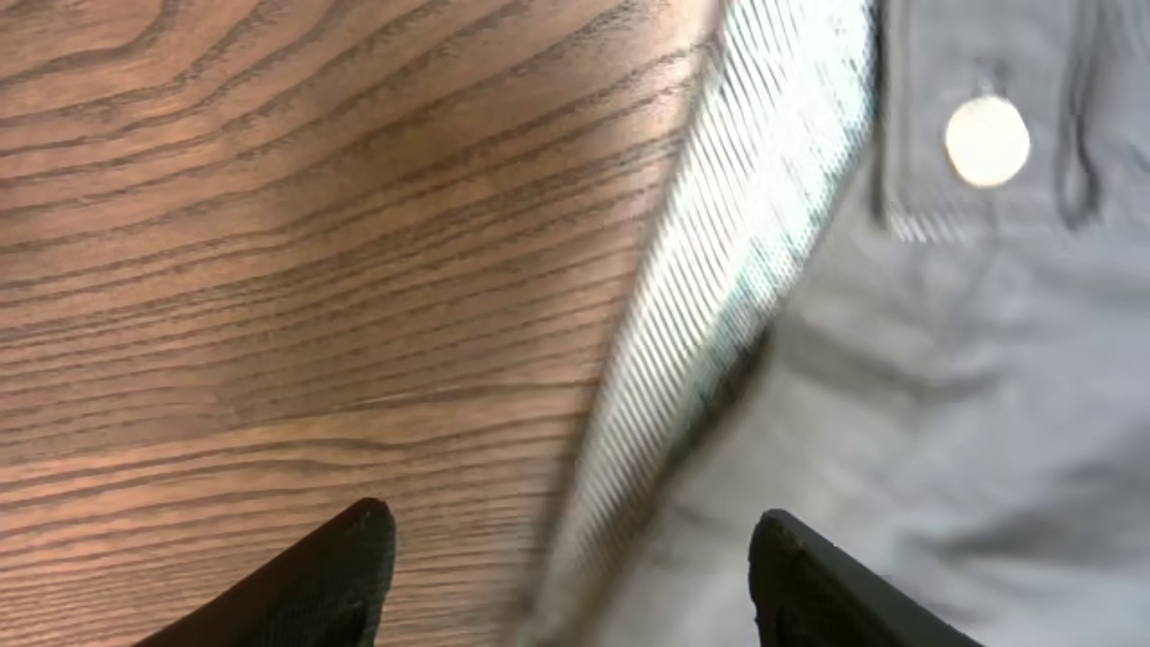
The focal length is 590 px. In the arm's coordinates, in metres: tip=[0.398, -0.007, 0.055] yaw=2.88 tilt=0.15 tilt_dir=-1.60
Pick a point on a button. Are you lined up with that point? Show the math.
Button: pixel (989, 135)
Where the gripper would land: (582, 380)
Error right in the picture ≈ 0.093 m
Error up in the picture ≈ 0.063 m
Picture right, in the arm's axes = (cos(yaw), sin(yaw)) = (cos(2.88), sin(2.88)) = (-0.966, 0.259)
Picture up, in the arm's axes = (-sin(yaw), cos(yaw)) = (-0.259, -0.966)
Move = error right · picture right + error up · picture up = 0.093 · (-0.966, 0.259) + 0.063 · (-0.259, -0.966) = (-0.106, -0.037) m
Target = tip + move = (0.398, -0.007) + (-0.106, -0.037) = (0.292, -0.044) m
Length of the move = √((-0.106)² + (-0.037)²) = 0.112 m
Lined up (within 0.02 m)? 0.112 ≥ 0.02, so no
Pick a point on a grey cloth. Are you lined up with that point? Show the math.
Grey cloth: pixel (937, 425)
Where the gripper would land: (582, 380)
Error right in the picture ≈ 0.096 m
Error up in the picture ≈ -0.011 m
Picture right, in the arm's axes = (cos(yaw), sin(yaw)) = (cos(2.88), sin(2.88)) = (-0.966, 0.259)
Picture up, in the arm's axes = (-sin(yaw), cos(yaw)) = (-0.259, -0.966)
Move = error right · picture right + error up · picture up = 0.096 · (-0.966, 0.259) + (-0.011) · (-0.259, -0.966) = (-0.090, 0.035) m
Target = tip + move = (0.398, -0.007) + (-0.090, 0.035) = (0.308, 0.028) m
Length of the move = √((-0.090)² + 0.035²) = 0.097 m
Lined up (within 0.02 m)? 0.097 ≥ 0.02, so no
